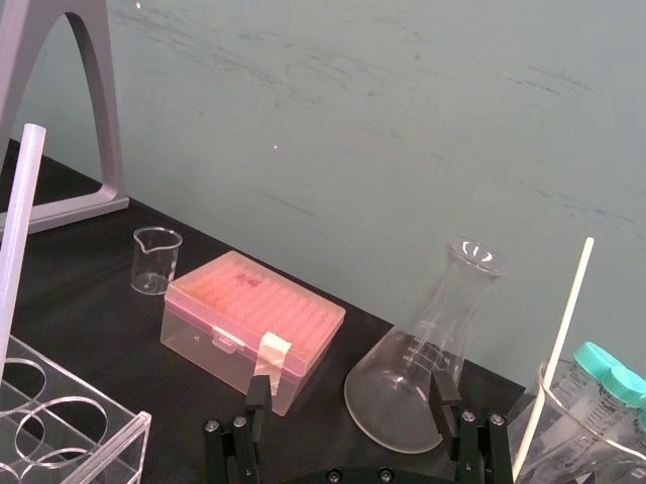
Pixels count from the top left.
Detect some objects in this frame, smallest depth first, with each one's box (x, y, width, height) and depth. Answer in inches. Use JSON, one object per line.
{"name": "white plastic rod", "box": [0, 124, 46, 258], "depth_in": 5.9}
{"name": "small glass beaker", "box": [508, 362, 138, 122], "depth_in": 9.5}
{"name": "glass Erlenmeyer flask", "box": [344, 237, 161, 217], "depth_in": 11.0}
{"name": "pink pipette tip box", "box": [162, 251, 183, 164], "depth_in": 11.2}
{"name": "gray plastic stand", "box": [0, 0, 128, 233], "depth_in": 11.4}
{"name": "small glass beaker", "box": [131, 227, 52, 68], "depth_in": 12.7}

